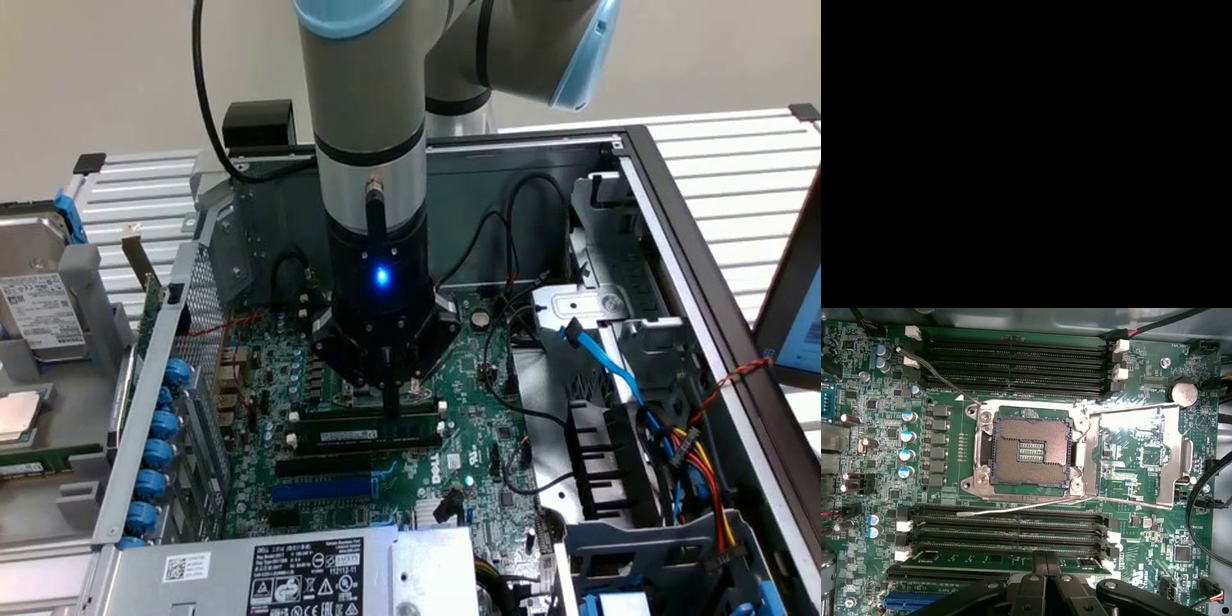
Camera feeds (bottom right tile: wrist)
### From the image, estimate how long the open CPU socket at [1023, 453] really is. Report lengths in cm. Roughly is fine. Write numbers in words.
fourteen centimetres

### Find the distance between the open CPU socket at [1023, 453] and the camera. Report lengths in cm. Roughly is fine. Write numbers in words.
nineteen centimetres

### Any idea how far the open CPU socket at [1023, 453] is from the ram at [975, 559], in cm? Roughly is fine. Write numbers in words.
eight centimetres

